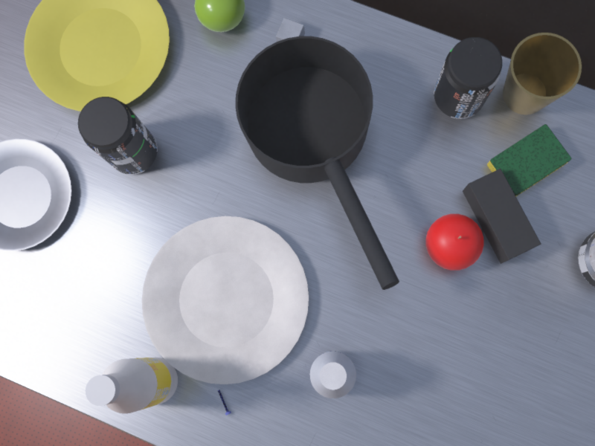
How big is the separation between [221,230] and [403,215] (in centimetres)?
24.1

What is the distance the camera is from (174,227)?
1.00 m

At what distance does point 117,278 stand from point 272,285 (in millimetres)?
207

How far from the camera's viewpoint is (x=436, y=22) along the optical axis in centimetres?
162.8

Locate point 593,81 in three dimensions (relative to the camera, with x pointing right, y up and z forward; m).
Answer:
(0.627, 0.300, 1.596)

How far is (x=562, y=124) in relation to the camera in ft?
3.29

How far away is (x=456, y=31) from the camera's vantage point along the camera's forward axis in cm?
163.1

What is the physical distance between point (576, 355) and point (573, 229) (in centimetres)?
16.2

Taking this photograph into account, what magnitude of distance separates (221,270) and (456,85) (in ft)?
1.24

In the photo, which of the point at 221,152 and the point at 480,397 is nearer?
the point at 480,397

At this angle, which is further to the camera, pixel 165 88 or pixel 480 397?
pixel 165 88

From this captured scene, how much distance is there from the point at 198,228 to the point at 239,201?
6.8 centimetres

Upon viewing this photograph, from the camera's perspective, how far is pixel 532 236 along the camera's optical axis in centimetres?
93.3

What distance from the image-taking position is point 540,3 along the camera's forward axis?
139.1 centimetres

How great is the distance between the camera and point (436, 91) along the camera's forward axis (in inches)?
38.82

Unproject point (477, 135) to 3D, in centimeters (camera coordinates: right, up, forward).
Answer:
(24.1, 11.7, 100.6)

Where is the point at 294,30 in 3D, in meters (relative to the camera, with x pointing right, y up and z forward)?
(-0.004, 0.259, 1.012)

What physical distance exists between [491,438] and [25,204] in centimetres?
68.0

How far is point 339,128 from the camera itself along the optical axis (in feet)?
3.32

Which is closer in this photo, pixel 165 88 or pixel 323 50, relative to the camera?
pixel 323 50

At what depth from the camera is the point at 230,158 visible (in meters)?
1.02
